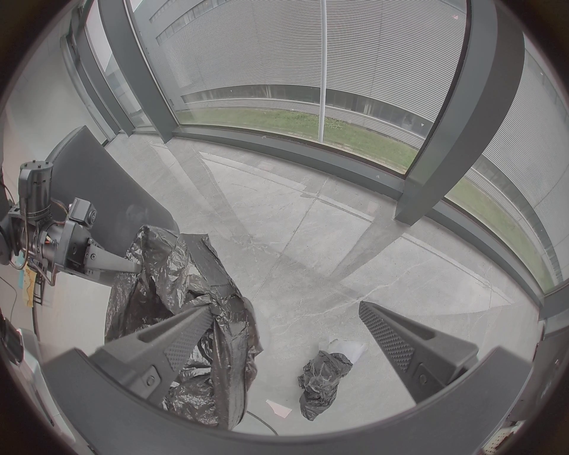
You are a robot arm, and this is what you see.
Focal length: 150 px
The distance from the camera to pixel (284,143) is 58.5 cm.
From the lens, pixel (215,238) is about 46.0 cm away.
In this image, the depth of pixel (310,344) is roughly 31.1 cm.
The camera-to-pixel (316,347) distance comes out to 30.7 cm.
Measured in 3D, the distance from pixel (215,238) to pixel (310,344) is 39.9 cm.
